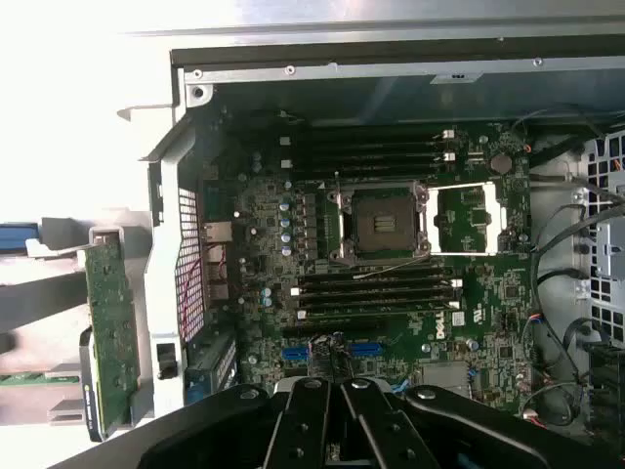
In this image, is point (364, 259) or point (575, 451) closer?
point (575, 451)

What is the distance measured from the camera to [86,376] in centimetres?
29.6

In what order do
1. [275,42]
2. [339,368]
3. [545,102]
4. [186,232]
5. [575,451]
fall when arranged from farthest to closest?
[545,102] → [186,232] → [275,42] → [339,368] → [575,451]

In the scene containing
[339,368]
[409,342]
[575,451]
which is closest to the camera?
[575,451]

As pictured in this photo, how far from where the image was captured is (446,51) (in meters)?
0.209

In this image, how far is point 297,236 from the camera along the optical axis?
0.358m

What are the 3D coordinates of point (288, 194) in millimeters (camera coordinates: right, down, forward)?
(-21, -41, 357)

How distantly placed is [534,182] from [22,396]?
0.542 meters

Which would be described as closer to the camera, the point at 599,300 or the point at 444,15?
the point at 444,15

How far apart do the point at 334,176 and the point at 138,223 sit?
19.4 cm

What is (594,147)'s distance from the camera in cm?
36.4

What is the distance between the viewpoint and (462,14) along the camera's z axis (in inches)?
8.15

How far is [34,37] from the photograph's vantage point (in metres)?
0.364

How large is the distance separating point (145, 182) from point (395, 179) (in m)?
0.222

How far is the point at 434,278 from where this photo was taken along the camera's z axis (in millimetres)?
359

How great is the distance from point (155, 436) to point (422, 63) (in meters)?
0.211

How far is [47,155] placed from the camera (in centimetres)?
36.9

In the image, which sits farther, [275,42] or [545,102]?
[545,102]

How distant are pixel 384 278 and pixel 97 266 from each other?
0.800 ft

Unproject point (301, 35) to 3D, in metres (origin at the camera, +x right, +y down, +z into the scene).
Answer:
(-0.006, -0.110, 0.207)

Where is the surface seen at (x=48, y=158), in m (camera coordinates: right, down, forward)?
(-0.255, -0.078, 0.369)

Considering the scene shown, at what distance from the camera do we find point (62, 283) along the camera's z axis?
32.6cm

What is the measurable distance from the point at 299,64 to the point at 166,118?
0.255 ft
